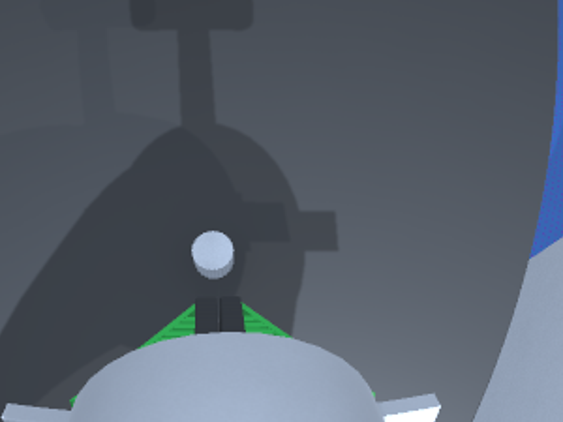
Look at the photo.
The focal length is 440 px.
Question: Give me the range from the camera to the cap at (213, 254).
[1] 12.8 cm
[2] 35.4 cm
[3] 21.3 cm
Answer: [3]

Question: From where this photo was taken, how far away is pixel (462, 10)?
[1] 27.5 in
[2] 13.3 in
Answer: [2]

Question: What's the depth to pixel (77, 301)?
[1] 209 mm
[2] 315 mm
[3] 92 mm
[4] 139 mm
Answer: [1]

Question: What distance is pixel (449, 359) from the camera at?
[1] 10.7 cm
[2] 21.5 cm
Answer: [2]

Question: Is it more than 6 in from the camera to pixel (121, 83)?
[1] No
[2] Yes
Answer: [2]

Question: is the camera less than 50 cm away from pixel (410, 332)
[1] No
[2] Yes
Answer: [2]

